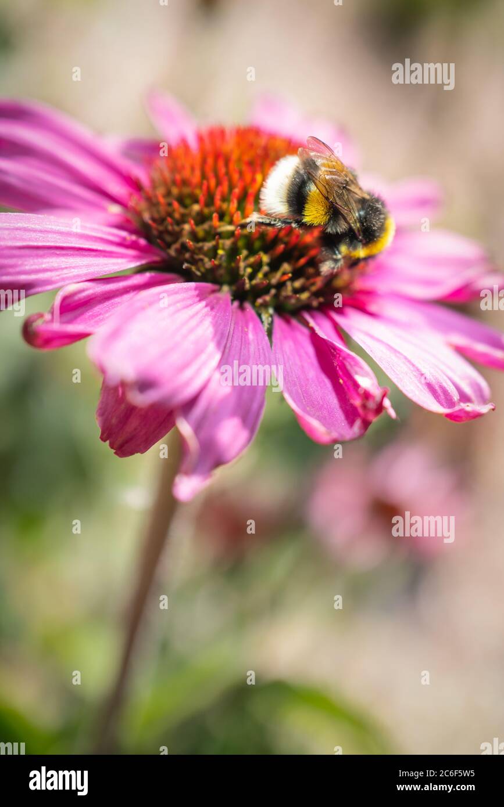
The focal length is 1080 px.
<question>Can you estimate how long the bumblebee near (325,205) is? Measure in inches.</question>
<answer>Best guess, 0.7 inches.</answer>
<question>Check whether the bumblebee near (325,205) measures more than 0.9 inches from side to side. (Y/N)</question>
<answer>N</answer>
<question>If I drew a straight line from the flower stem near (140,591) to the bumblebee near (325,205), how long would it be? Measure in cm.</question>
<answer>The distance is about 6.3 centimeters.</answer>
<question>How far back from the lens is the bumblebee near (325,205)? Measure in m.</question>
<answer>Approximately 0.143 meters.</answer>
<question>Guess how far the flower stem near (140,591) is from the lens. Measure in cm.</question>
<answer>Maybe 16.0 centimeters.</answer>
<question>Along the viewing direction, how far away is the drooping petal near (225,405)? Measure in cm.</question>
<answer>Maybe 12.2 centimeters.</answer>
